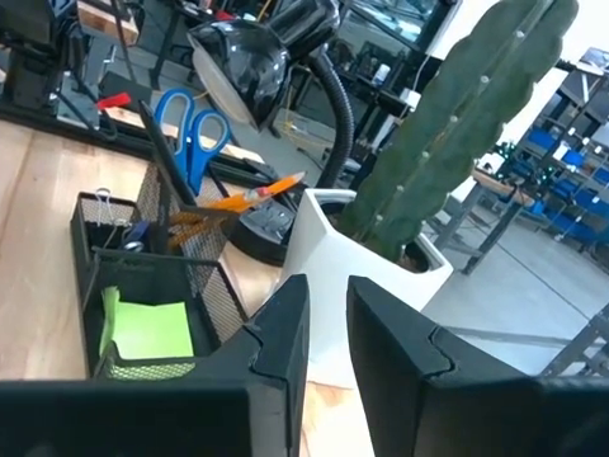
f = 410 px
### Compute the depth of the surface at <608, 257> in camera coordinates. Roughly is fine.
Roughly 4.70 meters.

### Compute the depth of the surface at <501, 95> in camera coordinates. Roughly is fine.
Roughly 0.29 meters.

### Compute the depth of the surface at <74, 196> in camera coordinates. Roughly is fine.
Roughly 0.43 meters.

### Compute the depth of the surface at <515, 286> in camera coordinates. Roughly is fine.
Roughly 3.94 meters.

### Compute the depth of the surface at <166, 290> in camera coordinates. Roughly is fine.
Roughly 0.35 meters.

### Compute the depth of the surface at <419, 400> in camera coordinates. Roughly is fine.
Roughly 0.06 meters.

